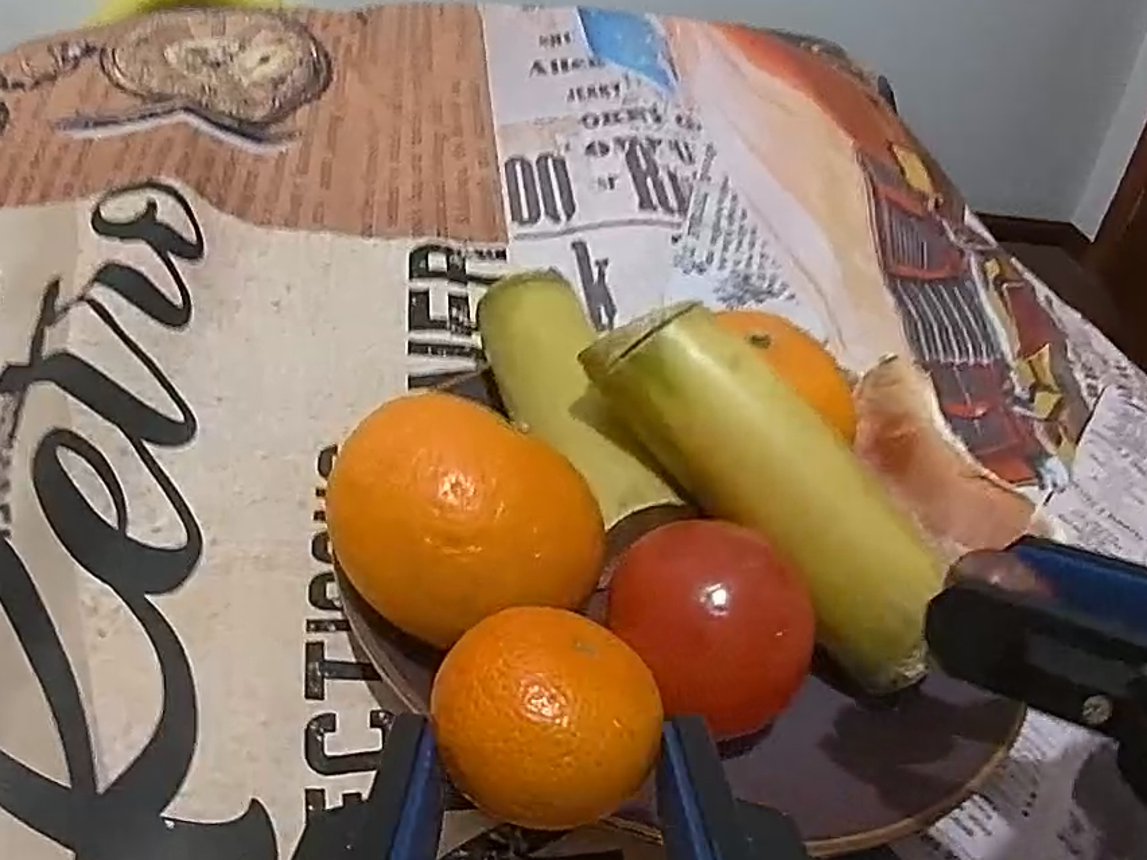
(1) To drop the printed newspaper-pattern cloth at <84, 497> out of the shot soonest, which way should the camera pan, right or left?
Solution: right
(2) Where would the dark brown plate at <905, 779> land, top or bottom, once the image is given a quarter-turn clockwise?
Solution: bottom
